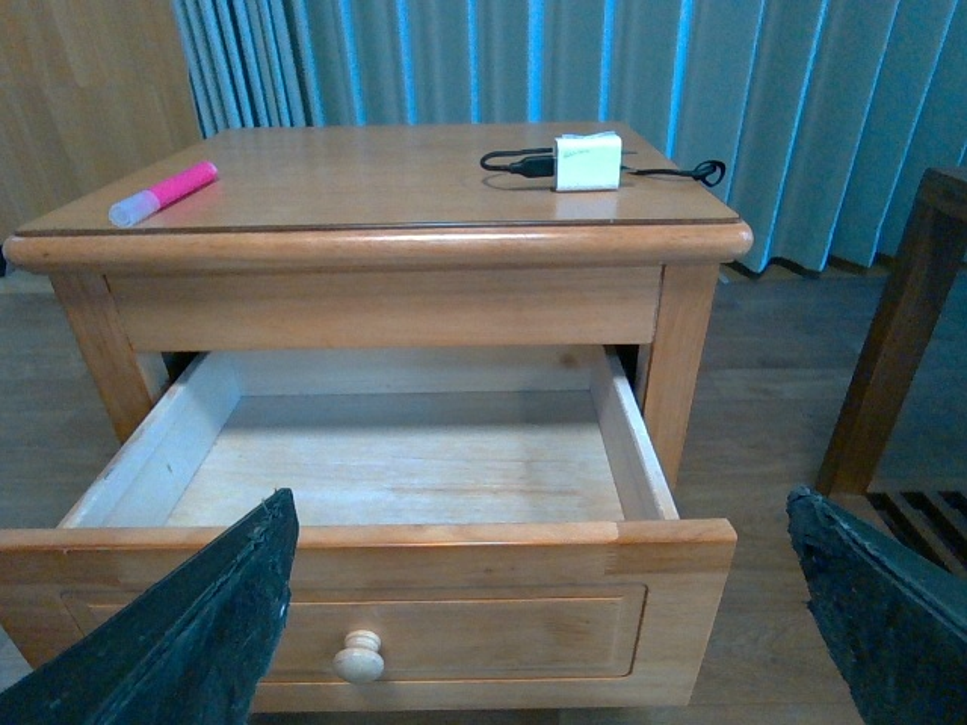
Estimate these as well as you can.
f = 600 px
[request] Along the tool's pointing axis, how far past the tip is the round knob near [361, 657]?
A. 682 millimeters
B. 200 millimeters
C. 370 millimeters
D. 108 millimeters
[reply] D
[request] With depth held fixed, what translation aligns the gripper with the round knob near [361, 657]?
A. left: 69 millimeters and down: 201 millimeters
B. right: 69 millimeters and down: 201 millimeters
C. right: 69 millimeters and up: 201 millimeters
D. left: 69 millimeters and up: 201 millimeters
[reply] A
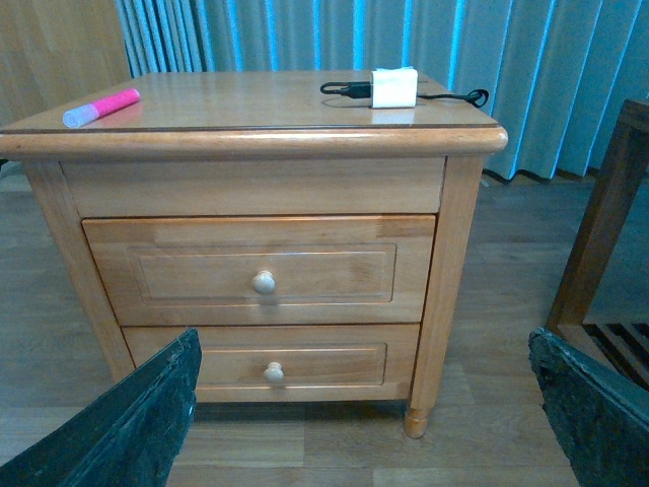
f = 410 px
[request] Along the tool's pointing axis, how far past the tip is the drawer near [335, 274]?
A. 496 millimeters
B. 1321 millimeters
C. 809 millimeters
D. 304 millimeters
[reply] D
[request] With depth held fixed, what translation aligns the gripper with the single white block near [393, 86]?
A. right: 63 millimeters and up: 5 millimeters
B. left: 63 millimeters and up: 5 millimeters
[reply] A
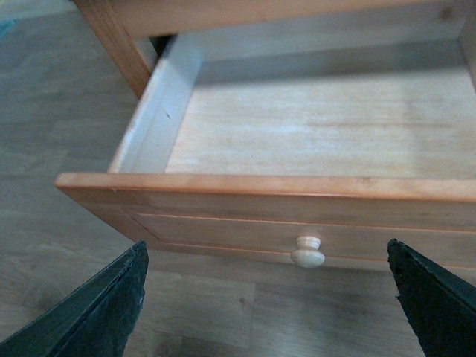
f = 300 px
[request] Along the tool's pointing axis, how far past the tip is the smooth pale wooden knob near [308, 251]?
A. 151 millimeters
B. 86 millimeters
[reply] B
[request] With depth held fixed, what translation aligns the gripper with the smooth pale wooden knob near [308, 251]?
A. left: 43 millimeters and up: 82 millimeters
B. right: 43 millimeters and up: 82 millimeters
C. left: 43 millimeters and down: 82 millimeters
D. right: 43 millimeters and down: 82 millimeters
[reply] D
